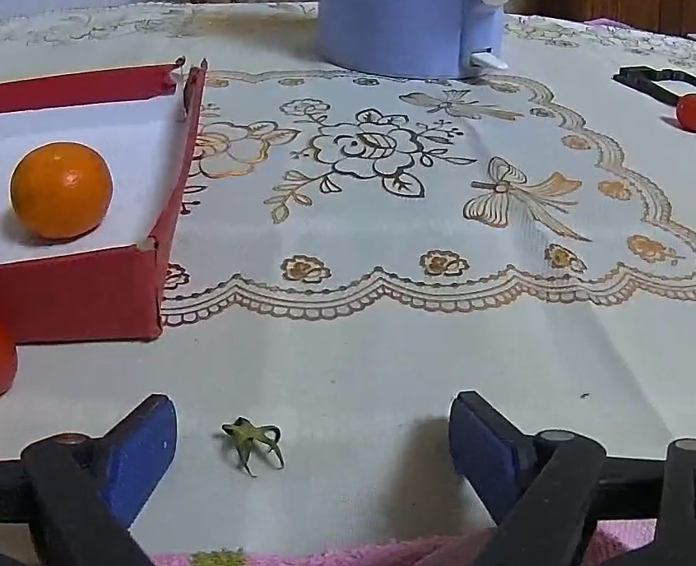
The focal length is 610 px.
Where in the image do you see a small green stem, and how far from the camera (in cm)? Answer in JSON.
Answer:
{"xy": [252, 443], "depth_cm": 15.9}

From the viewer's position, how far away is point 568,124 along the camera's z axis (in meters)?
0.36

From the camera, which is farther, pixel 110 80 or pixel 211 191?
pixel 110 80

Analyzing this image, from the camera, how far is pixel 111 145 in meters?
0.30

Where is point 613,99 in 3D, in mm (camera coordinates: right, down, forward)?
(198, -133, 412)

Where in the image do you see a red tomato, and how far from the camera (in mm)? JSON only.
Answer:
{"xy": [694, 113], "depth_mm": 365}

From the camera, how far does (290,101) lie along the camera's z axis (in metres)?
0.37

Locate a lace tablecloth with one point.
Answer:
[445,204]

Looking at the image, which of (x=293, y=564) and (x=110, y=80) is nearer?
(x=293, y=564)

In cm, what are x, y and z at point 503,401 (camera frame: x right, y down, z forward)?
(4.6, 3.5, 17.4)

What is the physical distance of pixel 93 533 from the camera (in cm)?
6.6

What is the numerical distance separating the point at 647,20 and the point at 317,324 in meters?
1.06

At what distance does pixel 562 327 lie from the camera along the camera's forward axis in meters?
0.20

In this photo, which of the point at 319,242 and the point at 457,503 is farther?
the point at 319,242

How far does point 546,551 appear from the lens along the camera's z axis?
0.06 m

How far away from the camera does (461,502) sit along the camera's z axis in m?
0.14

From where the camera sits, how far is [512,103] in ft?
1.27

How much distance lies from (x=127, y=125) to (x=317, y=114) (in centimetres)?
11.1

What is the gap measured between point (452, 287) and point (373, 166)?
0.329 feet

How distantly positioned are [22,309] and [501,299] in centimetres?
16.1
